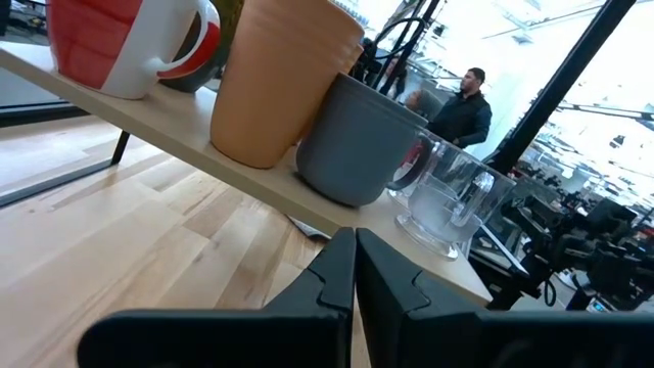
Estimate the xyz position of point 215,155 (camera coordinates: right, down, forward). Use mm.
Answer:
(-80, -22, 233)

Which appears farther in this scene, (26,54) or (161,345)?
(26,54)

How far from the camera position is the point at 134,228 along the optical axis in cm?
34.8

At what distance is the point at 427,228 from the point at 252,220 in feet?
0.920

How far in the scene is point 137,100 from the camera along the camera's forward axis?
0.251 m

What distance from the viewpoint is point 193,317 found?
0.035 m

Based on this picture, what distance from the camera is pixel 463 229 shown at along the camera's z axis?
290 millimetres

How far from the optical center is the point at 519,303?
851 mm

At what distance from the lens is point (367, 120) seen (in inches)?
9.38

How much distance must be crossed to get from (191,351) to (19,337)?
0.861 feet

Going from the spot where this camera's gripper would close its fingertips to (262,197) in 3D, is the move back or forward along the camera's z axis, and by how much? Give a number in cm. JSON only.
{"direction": "forward", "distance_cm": 12.3}

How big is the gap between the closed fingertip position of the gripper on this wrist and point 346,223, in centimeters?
13.6

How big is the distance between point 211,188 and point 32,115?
248 millimetres

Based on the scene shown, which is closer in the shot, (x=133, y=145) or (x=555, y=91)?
(x=133, y=145)

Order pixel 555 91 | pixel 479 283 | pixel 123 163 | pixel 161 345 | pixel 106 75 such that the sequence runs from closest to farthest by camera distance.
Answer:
pixel 161 345 → pixel 106 75 → pixel 479 283 → pixel 123 163 → pixel 555 91

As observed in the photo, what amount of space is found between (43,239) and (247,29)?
0.251m

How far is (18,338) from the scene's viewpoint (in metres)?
0.207

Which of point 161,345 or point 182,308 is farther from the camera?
point 182,308

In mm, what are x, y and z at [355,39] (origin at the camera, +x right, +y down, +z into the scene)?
(18, -100, 223)

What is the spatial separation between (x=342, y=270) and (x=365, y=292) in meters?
0.018

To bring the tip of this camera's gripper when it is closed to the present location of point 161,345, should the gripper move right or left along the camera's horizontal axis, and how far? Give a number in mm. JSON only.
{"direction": "left", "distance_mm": 28}

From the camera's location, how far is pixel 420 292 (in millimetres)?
64

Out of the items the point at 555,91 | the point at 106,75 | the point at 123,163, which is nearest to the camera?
the point at 106,75

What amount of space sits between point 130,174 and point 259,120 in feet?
0.973

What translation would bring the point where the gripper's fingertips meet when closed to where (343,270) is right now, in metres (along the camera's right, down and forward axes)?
(-0.007, -0.001, -0.036)

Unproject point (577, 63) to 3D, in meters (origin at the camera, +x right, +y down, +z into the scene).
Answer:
(0.483, -0.239, 0.634)

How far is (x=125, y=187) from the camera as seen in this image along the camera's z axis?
0.403 m
